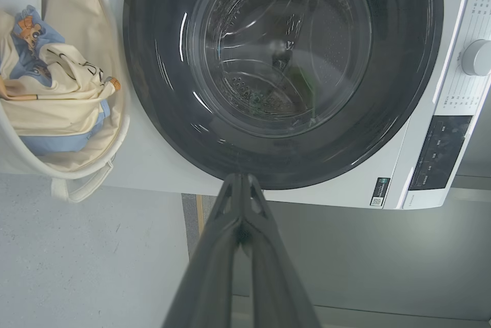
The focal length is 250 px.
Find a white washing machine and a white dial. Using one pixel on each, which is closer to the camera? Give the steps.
White washing machine: pixel (312, 76), depth ≈ 45.7 cm
White dial: pixel (483, 54), depth ≈ 38.4 cm
Compare the depths: 38.4 < 45.7
Closer to the camera: white dial
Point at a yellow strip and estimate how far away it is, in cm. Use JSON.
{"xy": [200, 210], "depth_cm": 142.2}
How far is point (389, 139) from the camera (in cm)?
42.9
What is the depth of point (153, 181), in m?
0.57
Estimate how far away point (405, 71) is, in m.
0.40
